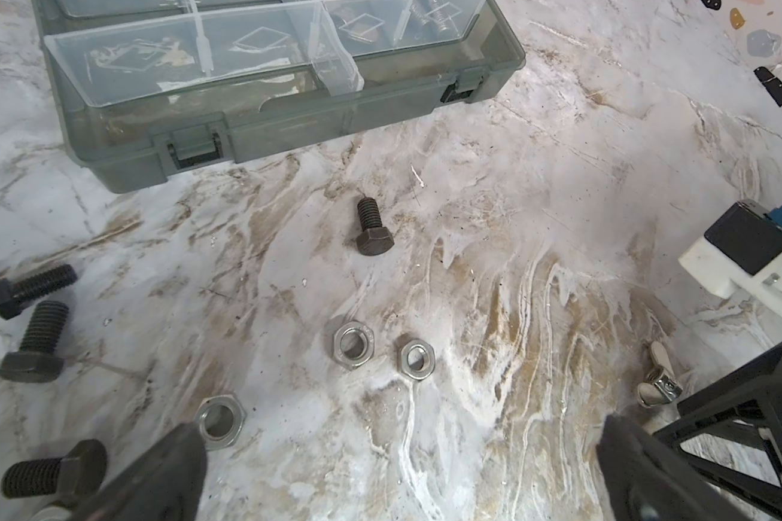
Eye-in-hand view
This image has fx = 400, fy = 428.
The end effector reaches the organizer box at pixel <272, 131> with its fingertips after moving three inches left, one inch up and seven inches forward.
